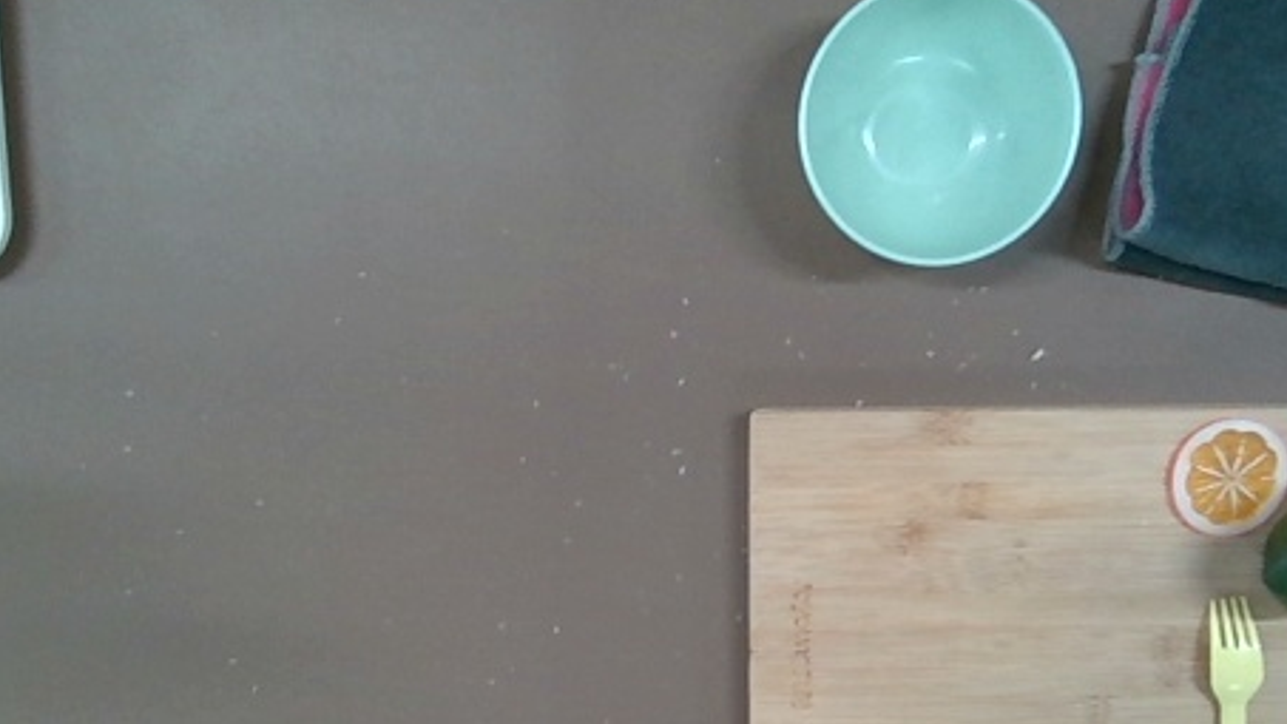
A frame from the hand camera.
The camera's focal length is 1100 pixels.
Q: Estimate the blue bowl at column 938, row 120's real width, not how big it looks in the image. Answer in a sentence.
A: The physical width of the blue bowl at column 938, row 120 comes out to 0.119 m.
Q: Give me the depth of the blue bowl at column 938, row 120. Answer in a sentence.
A: The blue bowl at column 938, row 120 sits 0.505 m from the camera.
Q: Report the point-to-point distance between the cutting board at column 981, row 586 and the blue bowl at column 938, row 120. Answer in a sentence.
A: distance from the cutting board at column 981, row 586 to the blue bowl at column 938, row 120 is roughly 0.225 m
